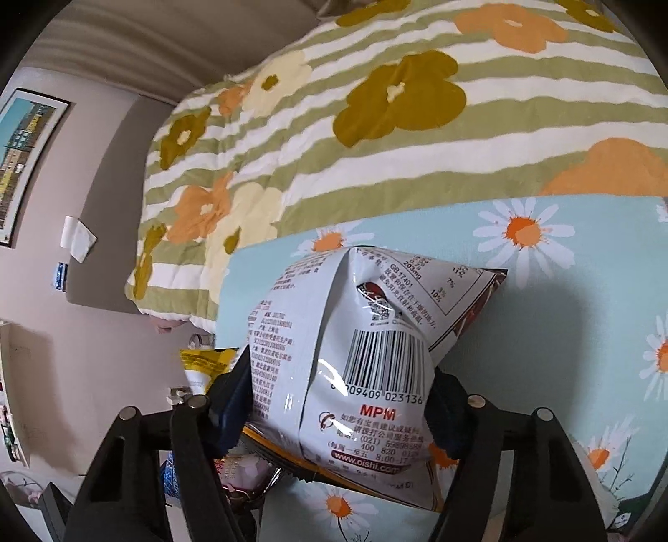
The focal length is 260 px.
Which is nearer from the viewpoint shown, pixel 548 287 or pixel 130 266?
pixel 548 287

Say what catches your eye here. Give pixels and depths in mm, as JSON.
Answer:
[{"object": "white barcode bag", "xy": [363, 358], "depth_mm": 83}]

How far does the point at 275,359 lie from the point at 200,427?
0.04m

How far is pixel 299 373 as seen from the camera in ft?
0.28

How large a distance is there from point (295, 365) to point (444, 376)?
0.06 meters

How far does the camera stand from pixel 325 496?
14.2cm

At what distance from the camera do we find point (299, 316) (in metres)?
0.10

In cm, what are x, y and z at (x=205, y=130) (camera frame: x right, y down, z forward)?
(-47.6, -57.0, 72.8)

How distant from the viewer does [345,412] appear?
76mm

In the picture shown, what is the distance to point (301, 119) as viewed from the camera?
0.50 m

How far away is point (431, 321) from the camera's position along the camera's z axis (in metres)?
0.09

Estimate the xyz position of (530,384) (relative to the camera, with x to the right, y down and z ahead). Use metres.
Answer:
(0.098, 0.049, 0.092)

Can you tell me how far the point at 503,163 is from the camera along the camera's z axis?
0.27 meters

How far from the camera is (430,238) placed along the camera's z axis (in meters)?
0.14

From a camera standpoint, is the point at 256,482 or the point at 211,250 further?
the point at 211,250

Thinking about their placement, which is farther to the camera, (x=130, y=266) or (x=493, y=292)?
(x=130, y=266)

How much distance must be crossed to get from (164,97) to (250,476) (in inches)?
62.41

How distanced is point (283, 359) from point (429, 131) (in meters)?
0.40
